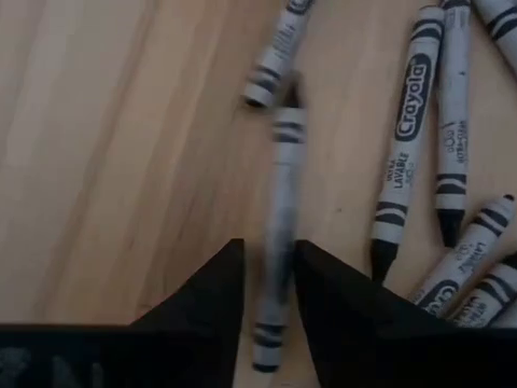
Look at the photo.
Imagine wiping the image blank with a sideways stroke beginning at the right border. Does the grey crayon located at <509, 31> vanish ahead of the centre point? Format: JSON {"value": "yes"}
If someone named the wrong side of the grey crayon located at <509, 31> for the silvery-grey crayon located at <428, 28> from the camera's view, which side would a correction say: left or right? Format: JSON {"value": "left"}
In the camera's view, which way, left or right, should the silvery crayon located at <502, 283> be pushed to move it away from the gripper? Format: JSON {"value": "right"}
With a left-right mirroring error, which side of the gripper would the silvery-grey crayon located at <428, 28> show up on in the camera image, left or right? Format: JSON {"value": "left"}
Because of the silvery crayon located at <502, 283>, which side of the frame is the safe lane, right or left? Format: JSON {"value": "left"}
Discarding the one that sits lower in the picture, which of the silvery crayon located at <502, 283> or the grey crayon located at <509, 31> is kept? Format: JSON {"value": "the grey crayon"}
